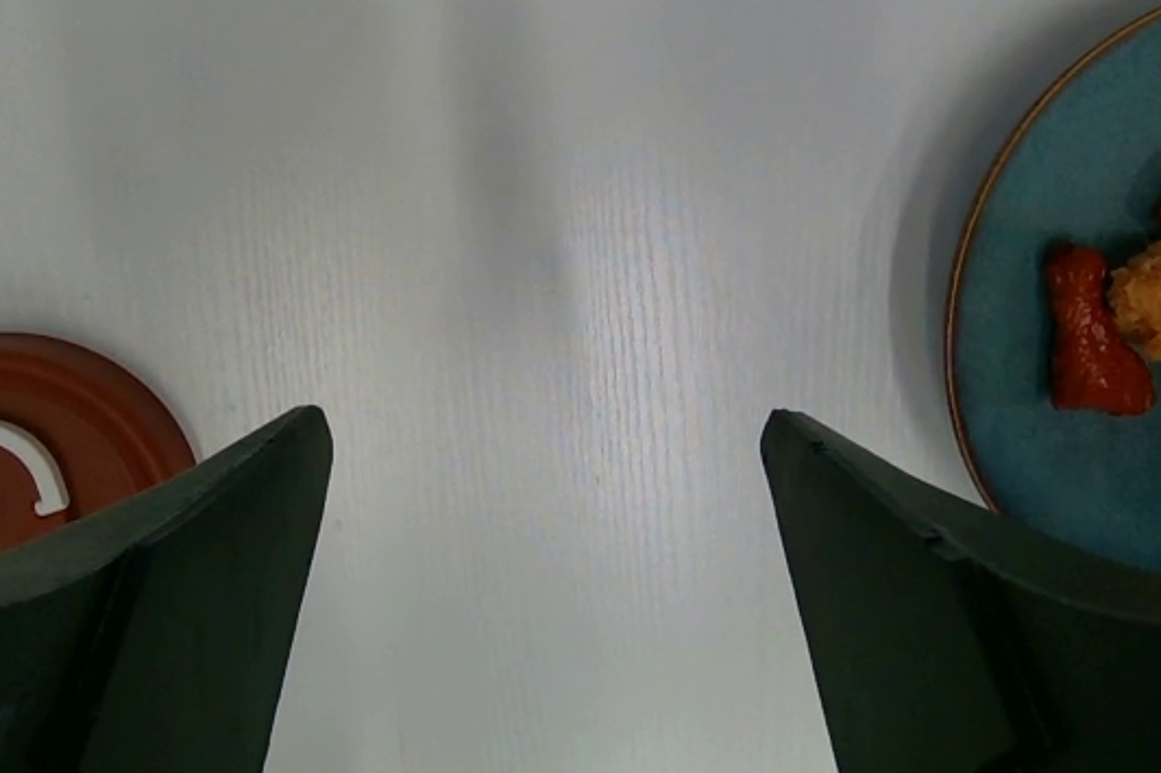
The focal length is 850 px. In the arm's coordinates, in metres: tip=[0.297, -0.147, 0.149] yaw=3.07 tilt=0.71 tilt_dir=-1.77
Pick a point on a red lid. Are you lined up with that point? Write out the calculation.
Red lid: at (1, 436)
Spot straight below the gripper: (512, 318)
Gap right in the picture ≈ -0.159 m
Gap up in the picture ≈ -0.034 m
Picture right, in the arm's axes = (cos(yaw), sin(yaw)) = (cos(3.07), sin(3.07)) = (-0.997, 0.072)
Picture up, in the arm's axes = (-sin(yaw), cos(yaw)) = (-0.072, -0.997)
Move = gap right × picture right + gap up × picture up = -0.159 × (-0.997, 0.072) + (-0.034) × (-0.072, -0.997) = (0.161, 0.022) m
Target = tip + move = (0.297, -0.147) + (0.161, 0.022) = (0.458, -0.125) m
Distance to move = √(0.161² + 0.022²) = 0.162 m
Lined up (within 0.02 m)? 0.162 ≥ 0.02, so no
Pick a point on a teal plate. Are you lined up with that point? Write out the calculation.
Teal plate: at (1153, 491)
Spot straight below the gripper: (512, 318)
Gap right in the picture ≈ 0.233 m
Gap up in the picture ≈ -0.063 m
Picture right, in the arm's axes = (cos(yaw), sin(yaw)) = (cos(3.07), sin(3.07)) = (-0.997, 0.072)
Picture up, in the arm's axes = (-sin(yaw), cos(yaw)) = (-0.072, -0.997)
Move = gap right × picture right + gap up × picture up = 0.233 × (-0.997, 0.072) + (-0.063) × (-0.072, -0.997) = (-0.228, 0.080) m
Target = tip + move = (0.297, -0.147) + (-0.228, 0.080) = (0.069, -0.067) m
Distance to move = √((-0.228)² + 0.080²) = 0.242 m
Lined up (within 0.02 m)? 0.242 ≥ 0.02, so no
